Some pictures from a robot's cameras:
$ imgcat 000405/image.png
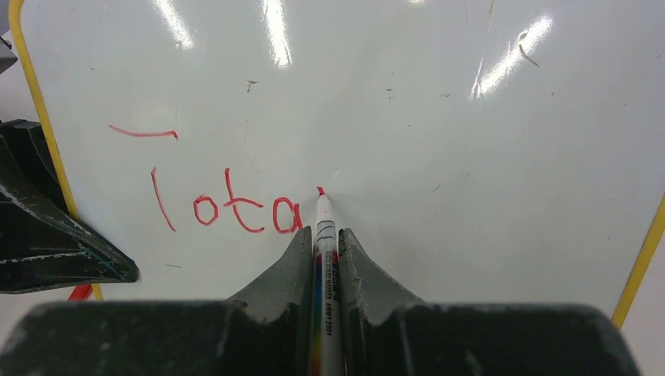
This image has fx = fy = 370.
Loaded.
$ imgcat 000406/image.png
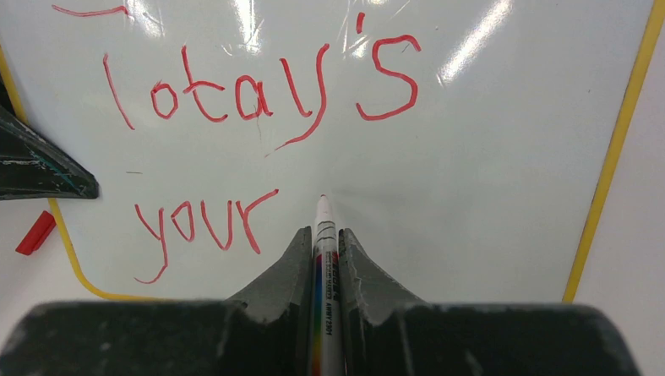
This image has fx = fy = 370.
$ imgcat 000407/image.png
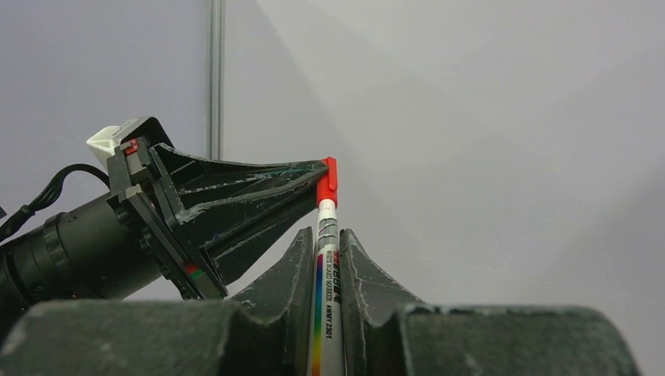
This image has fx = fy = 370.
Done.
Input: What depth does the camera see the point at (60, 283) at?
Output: About 17.7 cm from the camera.
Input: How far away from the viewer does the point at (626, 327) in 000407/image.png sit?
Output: About 65.5 cm.
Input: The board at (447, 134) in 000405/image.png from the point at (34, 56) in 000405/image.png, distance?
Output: It's about 23.3 cm.
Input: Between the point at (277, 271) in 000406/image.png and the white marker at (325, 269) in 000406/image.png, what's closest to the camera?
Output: The point at (277, 271) in 000406/image.png is closest.
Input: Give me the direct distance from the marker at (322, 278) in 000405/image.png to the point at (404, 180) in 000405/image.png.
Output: Around 11.1 cm, point to point.
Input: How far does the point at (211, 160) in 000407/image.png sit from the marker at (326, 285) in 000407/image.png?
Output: Just about 14.0 cm.
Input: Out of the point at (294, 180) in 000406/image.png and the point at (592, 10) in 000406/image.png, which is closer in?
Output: The point at (592, 10) in 000406/image.png, it seems.
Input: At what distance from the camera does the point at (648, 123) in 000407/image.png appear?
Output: It's roughly 60.7 cm from the lens.
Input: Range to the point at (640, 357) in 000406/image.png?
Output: Approximately 25.4 cm.
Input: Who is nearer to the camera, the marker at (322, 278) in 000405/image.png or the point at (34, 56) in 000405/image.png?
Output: The marker at (322, 278) in 000405/image.png sits closer.
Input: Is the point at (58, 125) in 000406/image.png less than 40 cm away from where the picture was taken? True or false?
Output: true
